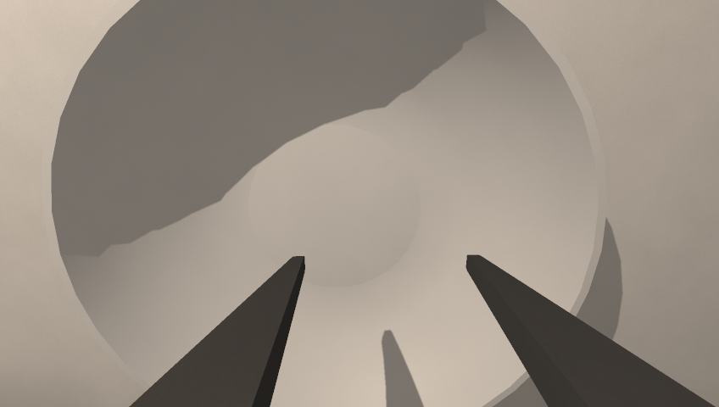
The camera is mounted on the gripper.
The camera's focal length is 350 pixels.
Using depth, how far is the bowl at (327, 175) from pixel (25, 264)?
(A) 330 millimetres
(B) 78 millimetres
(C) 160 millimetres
C
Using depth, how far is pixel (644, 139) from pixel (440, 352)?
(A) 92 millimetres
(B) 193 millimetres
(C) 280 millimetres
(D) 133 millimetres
D
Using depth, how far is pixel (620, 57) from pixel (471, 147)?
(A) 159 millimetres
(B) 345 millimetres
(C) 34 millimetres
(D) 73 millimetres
D
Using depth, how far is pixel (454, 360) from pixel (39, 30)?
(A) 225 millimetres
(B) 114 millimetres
A
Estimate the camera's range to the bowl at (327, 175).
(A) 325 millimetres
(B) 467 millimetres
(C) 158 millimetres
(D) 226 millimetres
C
